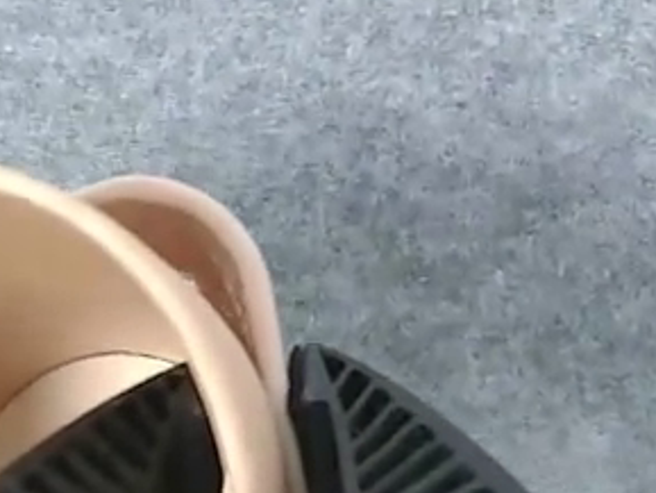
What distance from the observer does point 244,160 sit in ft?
0.938

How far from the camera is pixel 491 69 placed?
28.7cm

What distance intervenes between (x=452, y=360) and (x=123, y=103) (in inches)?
4.68

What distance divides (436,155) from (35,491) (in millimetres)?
196

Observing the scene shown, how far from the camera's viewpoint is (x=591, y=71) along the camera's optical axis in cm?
28.5

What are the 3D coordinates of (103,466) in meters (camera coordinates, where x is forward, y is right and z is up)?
(0.106, -0.023, -0.022)

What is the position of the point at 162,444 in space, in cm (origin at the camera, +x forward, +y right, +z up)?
(11.0, -1.8, -2.1)

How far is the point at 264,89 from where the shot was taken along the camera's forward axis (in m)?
0.290

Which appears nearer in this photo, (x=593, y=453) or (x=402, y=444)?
(x=402, y=444)

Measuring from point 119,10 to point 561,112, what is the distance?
13.2 centimetres

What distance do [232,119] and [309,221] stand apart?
3.8 centimetres

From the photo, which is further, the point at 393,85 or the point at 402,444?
the point at 393,85

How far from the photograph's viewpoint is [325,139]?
0.284m

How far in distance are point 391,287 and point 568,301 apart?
0.046 m

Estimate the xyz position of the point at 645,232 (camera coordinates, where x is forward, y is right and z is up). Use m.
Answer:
(0.272, 0.083, 0.004)

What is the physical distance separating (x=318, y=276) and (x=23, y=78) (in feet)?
0.359

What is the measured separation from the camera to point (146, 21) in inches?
11.82

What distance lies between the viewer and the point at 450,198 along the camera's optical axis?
27.8cm

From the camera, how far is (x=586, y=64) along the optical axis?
0.285m

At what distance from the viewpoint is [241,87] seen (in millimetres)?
291
